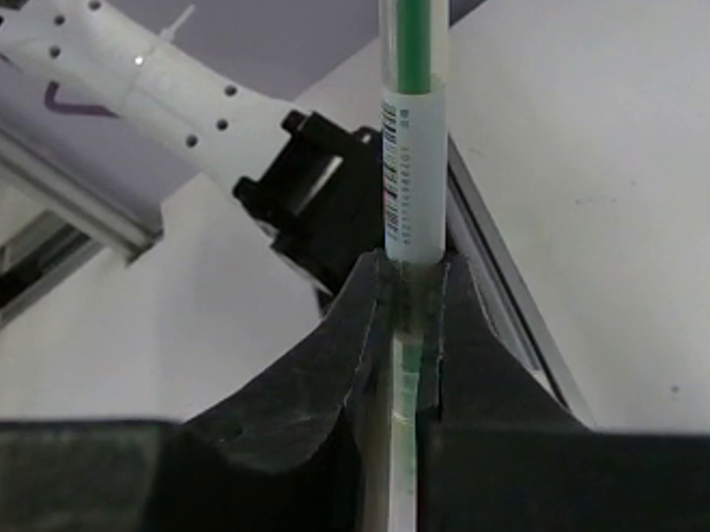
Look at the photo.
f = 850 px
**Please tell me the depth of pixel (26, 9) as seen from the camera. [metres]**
I'd say 0.481 m.

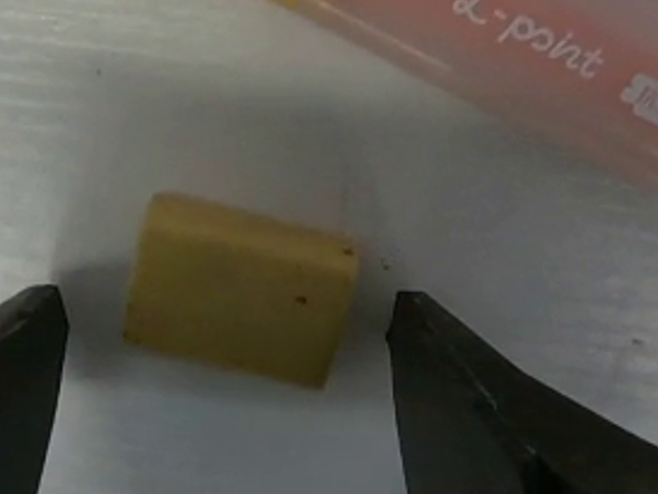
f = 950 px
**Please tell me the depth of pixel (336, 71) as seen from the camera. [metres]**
I'd say 0.137 m.

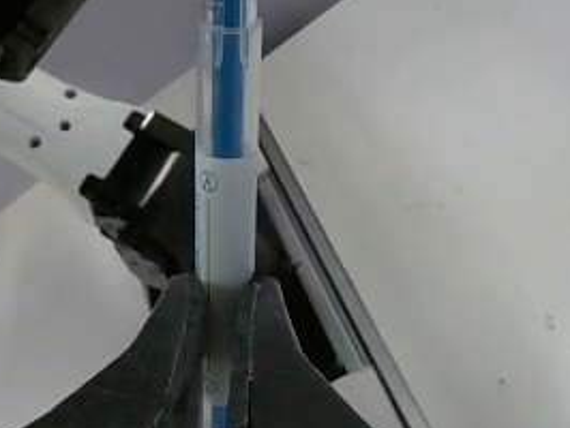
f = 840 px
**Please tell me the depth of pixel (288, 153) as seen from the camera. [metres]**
I'd say 0.649 m.

